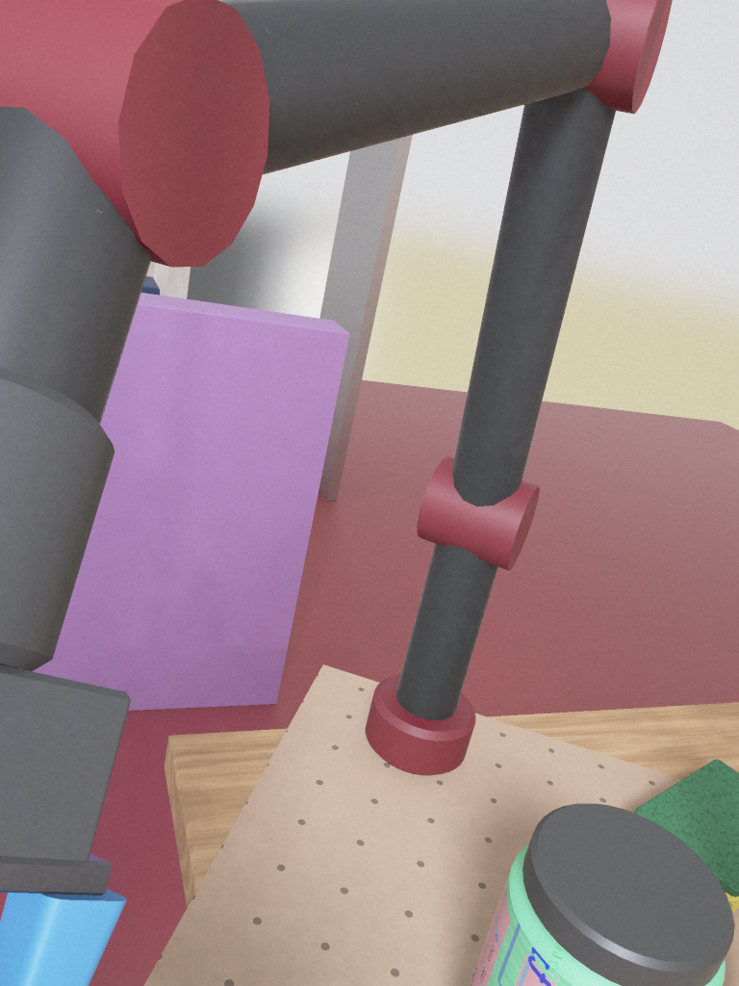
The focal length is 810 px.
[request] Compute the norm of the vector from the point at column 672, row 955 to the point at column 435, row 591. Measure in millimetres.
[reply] About 252 millimetres.
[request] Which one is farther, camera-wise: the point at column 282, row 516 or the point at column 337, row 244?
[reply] The point at column 337, row 244.
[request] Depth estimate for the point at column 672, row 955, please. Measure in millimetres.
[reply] About 262 millimetres.
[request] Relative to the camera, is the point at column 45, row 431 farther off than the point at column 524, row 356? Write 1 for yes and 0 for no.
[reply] 0
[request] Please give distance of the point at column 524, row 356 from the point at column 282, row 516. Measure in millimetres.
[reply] About 1360 millimetres.
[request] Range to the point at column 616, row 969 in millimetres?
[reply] About 261 millimetres.
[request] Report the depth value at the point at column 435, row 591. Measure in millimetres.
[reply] About 490 millimetres.
